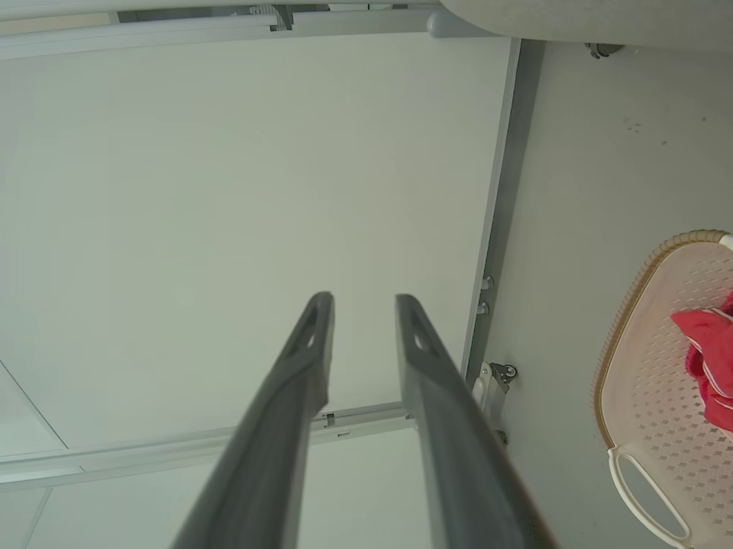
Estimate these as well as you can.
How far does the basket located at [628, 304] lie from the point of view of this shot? 40.2 centimeters
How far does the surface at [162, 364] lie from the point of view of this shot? 91.1 centimeters
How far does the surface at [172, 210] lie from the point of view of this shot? 72.0 centimeters
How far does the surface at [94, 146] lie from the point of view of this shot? 63.6 centimeters
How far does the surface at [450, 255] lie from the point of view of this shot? 89.4 centimeters
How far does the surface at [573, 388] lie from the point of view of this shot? 74.2 centimeters
